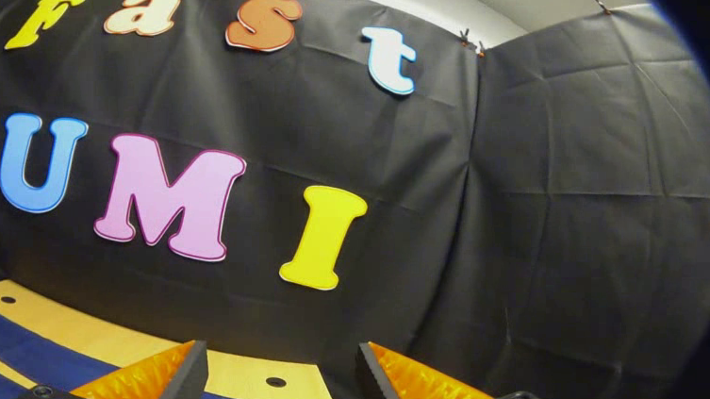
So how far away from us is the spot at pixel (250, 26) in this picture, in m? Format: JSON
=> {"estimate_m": 0.650}
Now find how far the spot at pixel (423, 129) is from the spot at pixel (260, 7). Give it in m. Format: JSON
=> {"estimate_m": 0.593}
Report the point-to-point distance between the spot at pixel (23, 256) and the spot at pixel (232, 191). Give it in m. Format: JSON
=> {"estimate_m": 0.706}
